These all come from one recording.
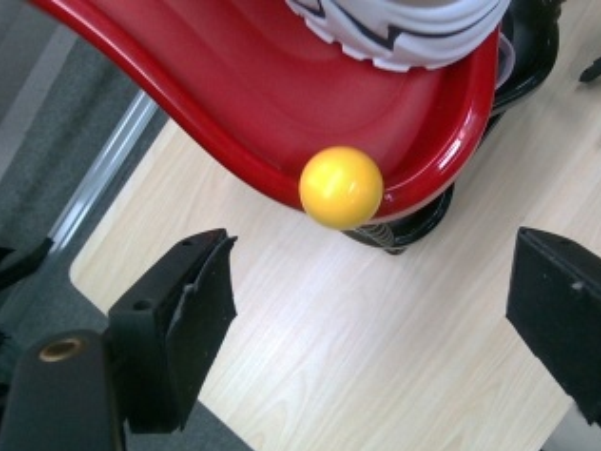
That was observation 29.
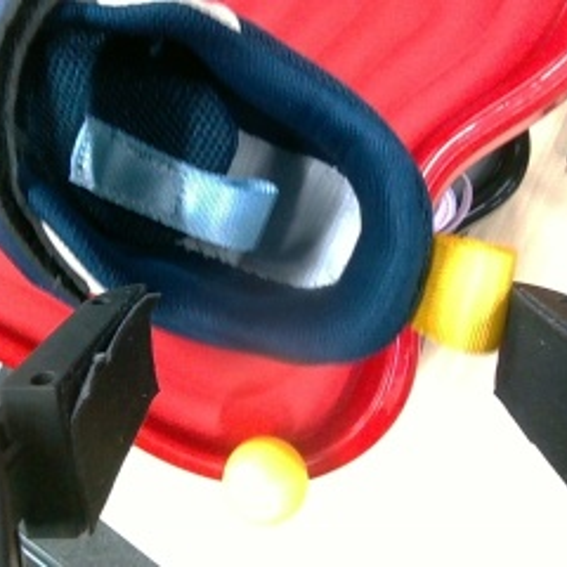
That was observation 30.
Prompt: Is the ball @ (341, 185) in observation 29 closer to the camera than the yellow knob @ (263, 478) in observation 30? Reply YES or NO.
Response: YES

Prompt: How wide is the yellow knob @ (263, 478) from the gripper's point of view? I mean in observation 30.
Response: 1.2 in

